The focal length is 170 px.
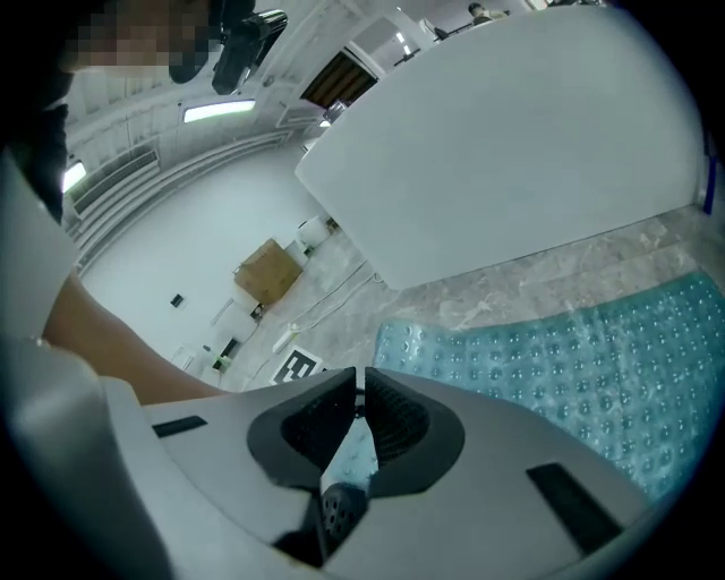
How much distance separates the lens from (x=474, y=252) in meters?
0.452

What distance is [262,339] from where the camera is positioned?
4.713ft

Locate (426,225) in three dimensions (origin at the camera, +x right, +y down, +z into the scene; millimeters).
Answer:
(180, -172, 455)

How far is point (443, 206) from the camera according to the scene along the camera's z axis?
398mm

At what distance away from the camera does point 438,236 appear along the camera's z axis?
462 mm

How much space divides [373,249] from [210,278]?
9.154ft

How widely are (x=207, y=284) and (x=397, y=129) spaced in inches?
117.84

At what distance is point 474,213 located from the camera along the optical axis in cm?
37.7

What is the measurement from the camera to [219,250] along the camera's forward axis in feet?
7.338

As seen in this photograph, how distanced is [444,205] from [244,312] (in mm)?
2288

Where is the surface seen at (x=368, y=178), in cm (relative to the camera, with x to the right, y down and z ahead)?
(1.5, -28.7, 41.0)

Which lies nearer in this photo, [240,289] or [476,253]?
[476,253]

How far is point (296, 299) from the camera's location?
1.580 m

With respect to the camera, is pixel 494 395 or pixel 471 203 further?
pixel 471 203

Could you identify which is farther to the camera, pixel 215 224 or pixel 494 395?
pixel 215 224

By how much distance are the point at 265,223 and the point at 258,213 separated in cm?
24.1

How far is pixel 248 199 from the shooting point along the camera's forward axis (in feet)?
8.794

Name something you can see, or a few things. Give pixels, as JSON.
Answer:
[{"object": "mat", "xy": [565, 351]}]
